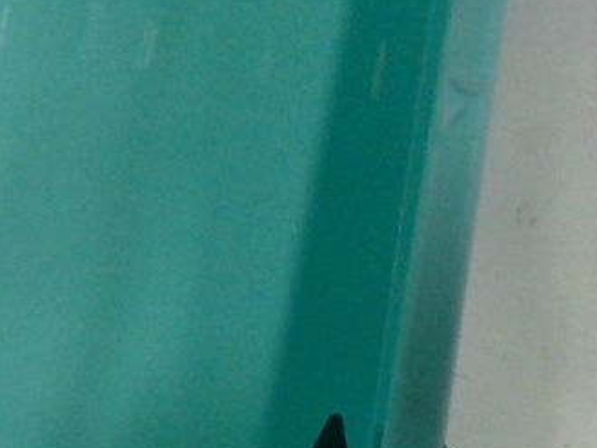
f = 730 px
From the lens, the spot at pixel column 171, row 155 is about 16.3 cm away.
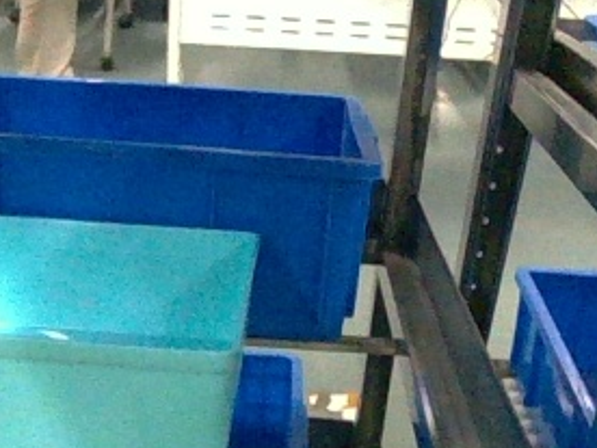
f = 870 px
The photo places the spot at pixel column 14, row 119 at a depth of 106.1 cm.
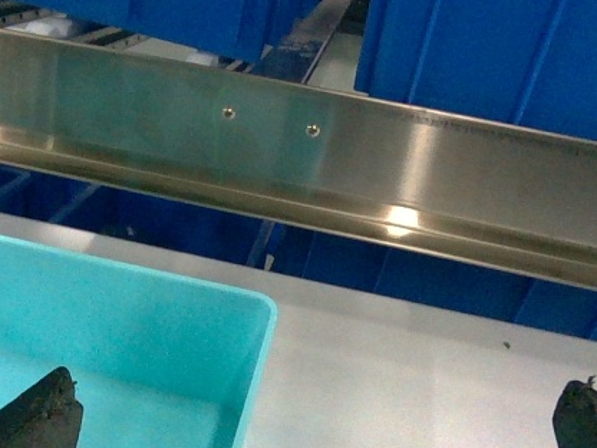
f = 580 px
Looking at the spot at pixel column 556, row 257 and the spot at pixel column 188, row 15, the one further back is the spot at pixel column 188, row 15.
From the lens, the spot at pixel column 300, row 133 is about 39.1 cm away.
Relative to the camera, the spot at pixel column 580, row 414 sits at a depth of 9.5 cm.
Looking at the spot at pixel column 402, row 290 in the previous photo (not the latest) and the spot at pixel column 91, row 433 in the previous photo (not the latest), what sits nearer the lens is the spot at pixel column 91, row 433 in the previous photo (not the latest).
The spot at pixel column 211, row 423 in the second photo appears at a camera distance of 55.1 cm.
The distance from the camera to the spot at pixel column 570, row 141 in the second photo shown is 74.5 cm.
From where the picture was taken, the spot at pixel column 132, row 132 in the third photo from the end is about 16.6 cm away.
